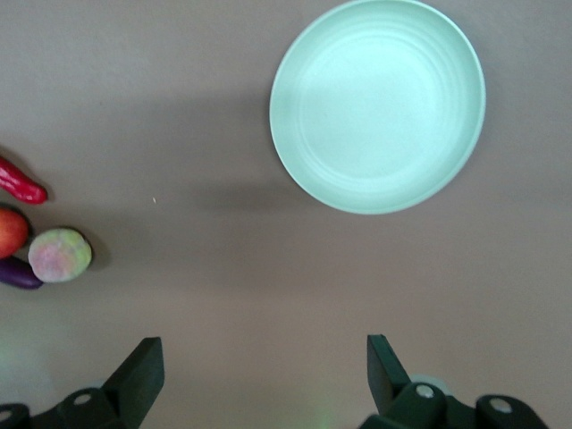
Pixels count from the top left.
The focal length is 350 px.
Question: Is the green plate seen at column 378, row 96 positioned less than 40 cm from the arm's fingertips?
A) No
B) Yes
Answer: B

